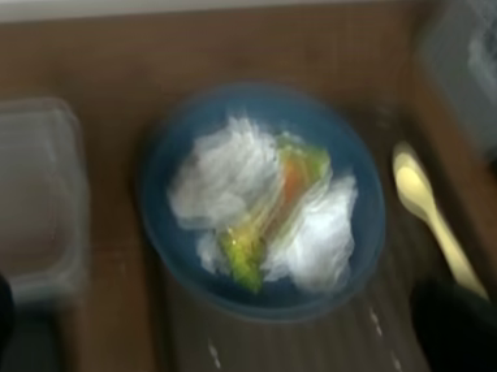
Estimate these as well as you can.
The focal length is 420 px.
> Right or left — which way should the gripper go to back away from the brown tray @ <357, 342>?
left
> Can you tell if the bowl @ <279, 107> is to the right of your hand?
yes
> in the picture, is the bowl @ <279, 107> down or up relative to the brown tray @ <357, 342>?
up
